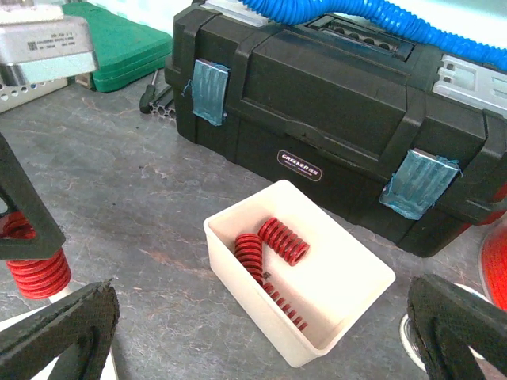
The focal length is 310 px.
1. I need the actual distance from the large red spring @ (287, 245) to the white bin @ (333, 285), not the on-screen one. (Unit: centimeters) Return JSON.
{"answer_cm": 6.5}
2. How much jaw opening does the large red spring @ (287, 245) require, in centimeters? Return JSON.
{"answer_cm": 2.9}
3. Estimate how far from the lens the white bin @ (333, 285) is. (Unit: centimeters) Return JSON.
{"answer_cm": 32.5}
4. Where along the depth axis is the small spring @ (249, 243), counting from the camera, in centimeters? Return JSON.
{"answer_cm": 31.2}
